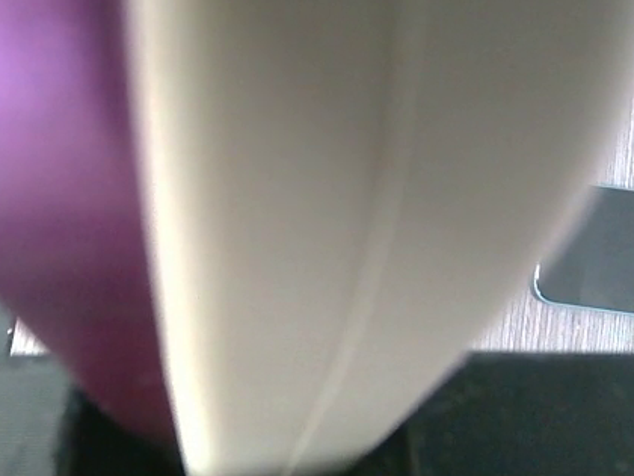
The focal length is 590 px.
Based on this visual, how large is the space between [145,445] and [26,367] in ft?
0.066

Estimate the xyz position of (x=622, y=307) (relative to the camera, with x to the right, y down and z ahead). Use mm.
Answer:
(172, 39, 349)

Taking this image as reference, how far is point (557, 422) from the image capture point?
33 mm

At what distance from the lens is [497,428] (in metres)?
0.033

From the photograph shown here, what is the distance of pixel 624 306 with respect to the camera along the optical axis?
0.349m

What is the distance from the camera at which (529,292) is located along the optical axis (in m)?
0.347

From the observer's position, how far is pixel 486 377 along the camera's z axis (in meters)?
0.035

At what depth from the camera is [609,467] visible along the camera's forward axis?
3.2 centimetres

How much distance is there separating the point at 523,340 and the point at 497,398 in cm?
33.4

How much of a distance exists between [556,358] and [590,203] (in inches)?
13.50

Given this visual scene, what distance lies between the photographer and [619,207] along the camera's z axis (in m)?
0.348

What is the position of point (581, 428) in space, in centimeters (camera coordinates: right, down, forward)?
(1.4, 1.0, 3.3)

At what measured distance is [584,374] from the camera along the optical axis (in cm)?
3.5

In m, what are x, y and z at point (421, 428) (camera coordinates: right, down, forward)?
(0.006, 0.010, 0.033)

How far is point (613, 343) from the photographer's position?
0.352m
